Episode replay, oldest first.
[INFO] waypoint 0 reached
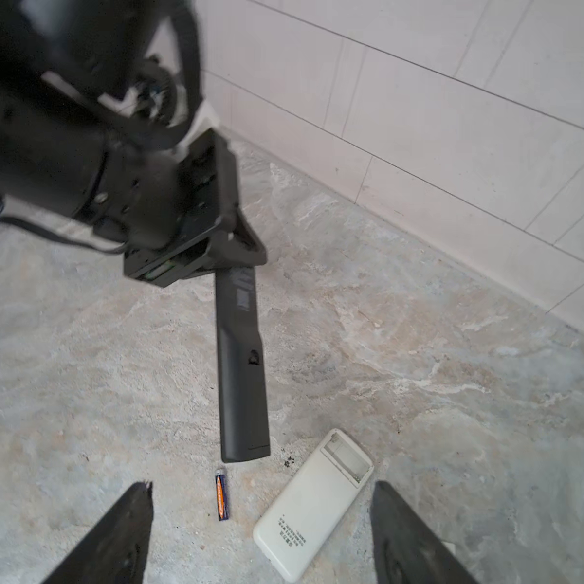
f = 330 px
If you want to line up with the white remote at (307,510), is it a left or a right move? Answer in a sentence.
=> Aligning the TCP with the white remote at (307,510) requires a shift to the right.
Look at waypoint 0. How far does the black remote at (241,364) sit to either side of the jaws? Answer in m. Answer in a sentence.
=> Lining my fingers up with the black remote at (241,364) takes a sideways move of 0.005 m to the left.
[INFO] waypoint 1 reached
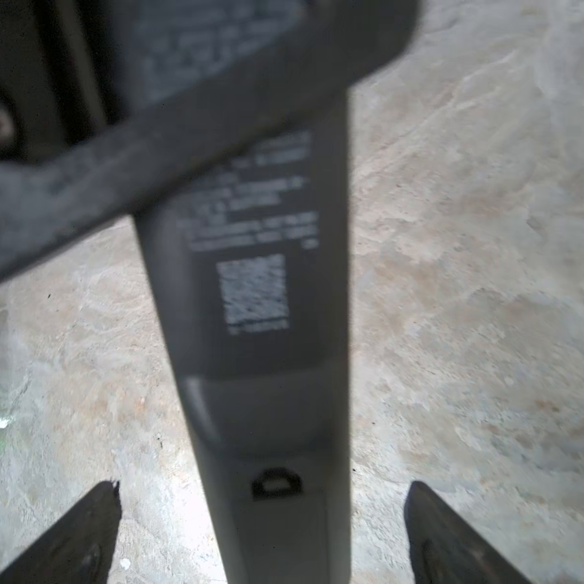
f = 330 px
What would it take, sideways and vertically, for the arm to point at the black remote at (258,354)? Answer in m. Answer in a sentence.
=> For the TCP to aim directly at the black remote at (258,354), the required in-plane correction is 0.002 m to the right and 0.047 m up.
